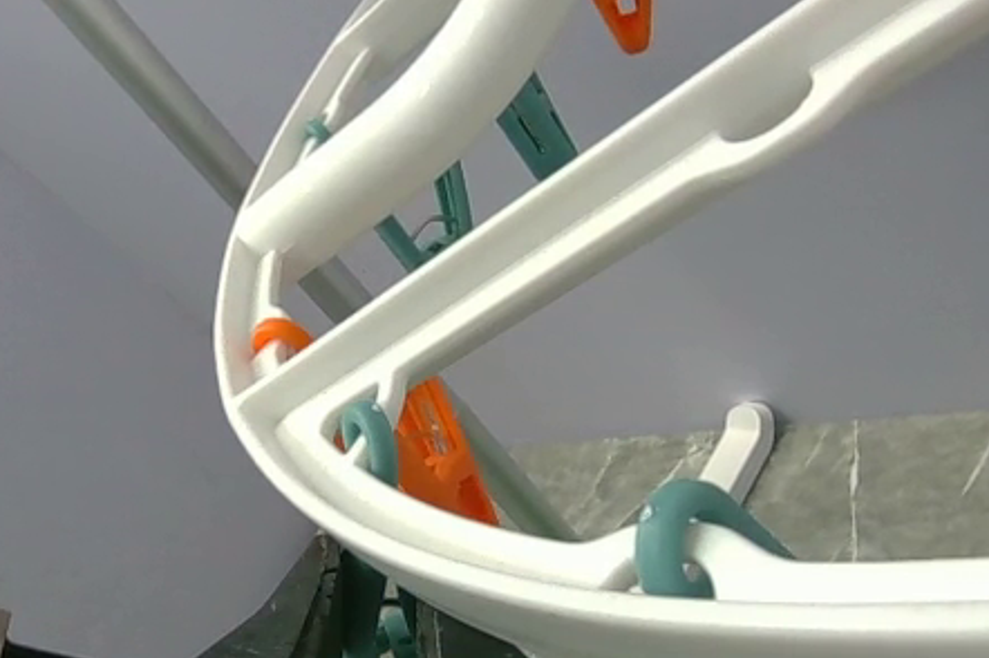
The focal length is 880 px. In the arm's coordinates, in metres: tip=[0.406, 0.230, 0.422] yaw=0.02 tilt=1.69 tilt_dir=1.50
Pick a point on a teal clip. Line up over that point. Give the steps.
Teal clip: at (381, 652)
Where the gripper would land: (384, 560)
Offset right in the image ≈ 0.001 m
Offset up in the image ≈ -0.019 m
Image right, in the arm's axes = (cos(yaw), sin(yaw)) = (cos(0.02), sin(0.02)) = (1.000, 0.020)
Image up, in the arm's axes = (-sin(yaw), cos(yaw)) = (-0.020, 1.000)
Move = offset right × image right + offset up × image up = 0.001 × (1.000, 0.020) + (-0.019) × (-0.020, 1.000) = (0.001, -0.019) m
Goal = tip + move = (0.406, 0.230) + (0.001, -0.019) = (0.407, 0.211) m
Length of the move = √(0.001² + (-0.019)²) = 0.019 m
Lined up to begin with (within 0.02 m)? 0.019 < 0.02, so yes
